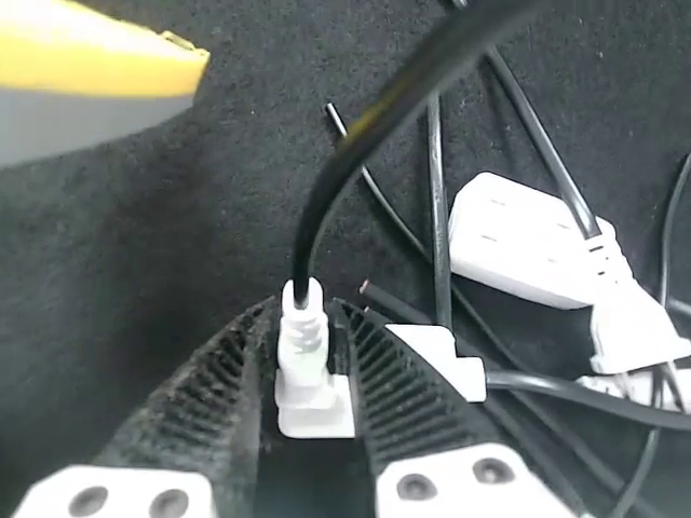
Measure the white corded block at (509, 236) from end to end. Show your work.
Actual size ~ 4.3 cm
Opposite edges: (451, 214), (588, 266)
Size in the image = sqrt((588 - 451)**2 + (266 - 214)**2) = 147 px
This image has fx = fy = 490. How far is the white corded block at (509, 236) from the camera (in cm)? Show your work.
Distance = focal length * actual size / size in the image = 490 * 4.3 / 147 = 14.3 cm
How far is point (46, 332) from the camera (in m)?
0.149
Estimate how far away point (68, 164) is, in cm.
15.9
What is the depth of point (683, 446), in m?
0.158
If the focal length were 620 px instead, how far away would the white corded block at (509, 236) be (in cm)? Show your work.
Distance = focal length * actual size / size in the image = 620 * 4.3 / 147 = 18.1 cm
